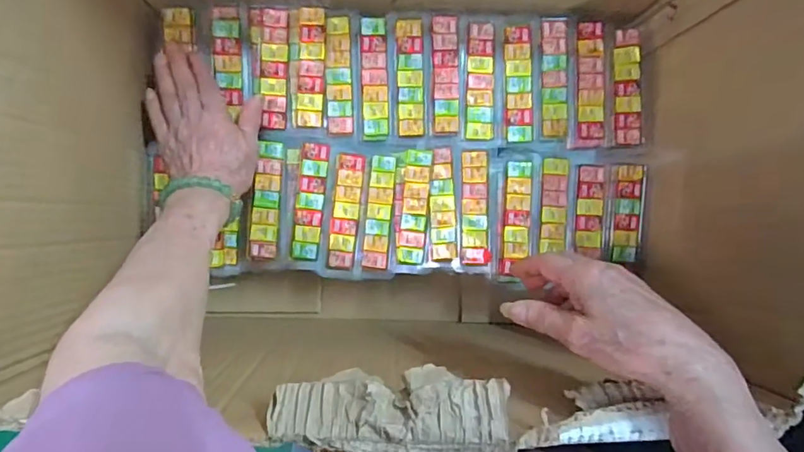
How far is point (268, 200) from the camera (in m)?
0.498
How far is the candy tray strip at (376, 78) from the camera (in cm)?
51.1
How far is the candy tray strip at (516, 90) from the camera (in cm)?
51.0
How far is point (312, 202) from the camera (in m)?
0.501
